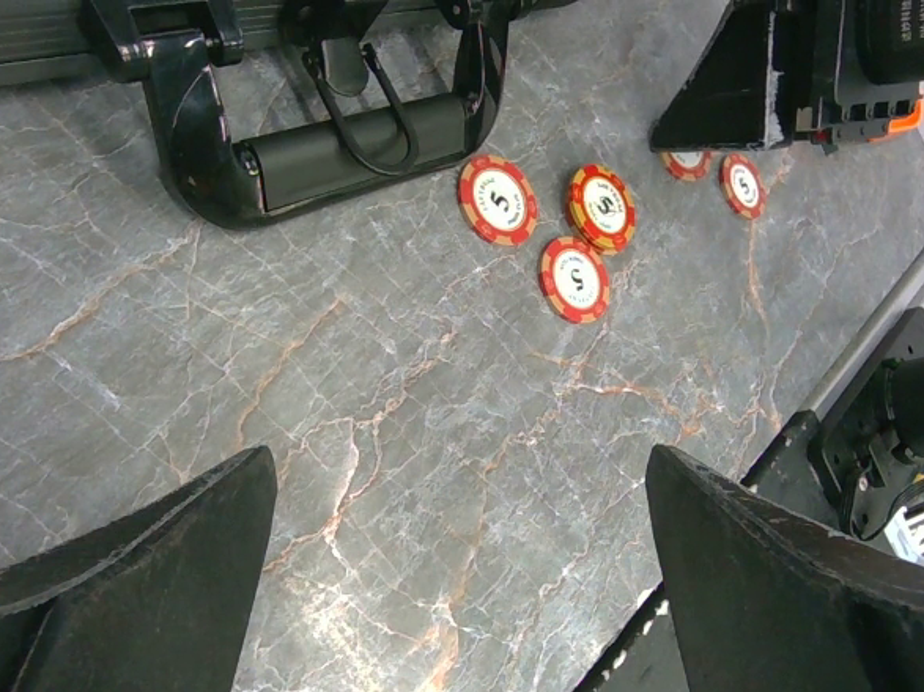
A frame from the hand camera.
Compared with the fingertips, the red-and-white chip located at <576, 283> sits off to the side by 51 millimetres right.
The side of the gripper that the red-white chip located at <687, 164> is on is the right.
The straight-line distance between the gripper tips and the top chip located at <498, 200> is 165 millimetres.
Measured along the approach axis, the fingertips are short of the red-white chip located at <687, 164> by 244 millimetres.
